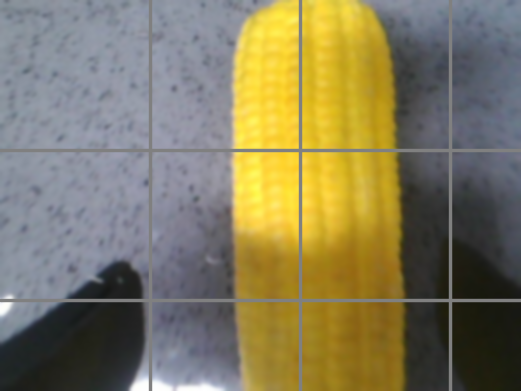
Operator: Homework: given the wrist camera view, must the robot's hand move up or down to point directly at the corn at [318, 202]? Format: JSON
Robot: {"result": "up"}
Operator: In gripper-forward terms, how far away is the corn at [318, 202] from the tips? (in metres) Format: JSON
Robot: {"result_m": 0.020}
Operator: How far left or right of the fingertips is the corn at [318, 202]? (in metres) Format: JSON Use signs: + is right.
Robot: {"right_m": 0.006}
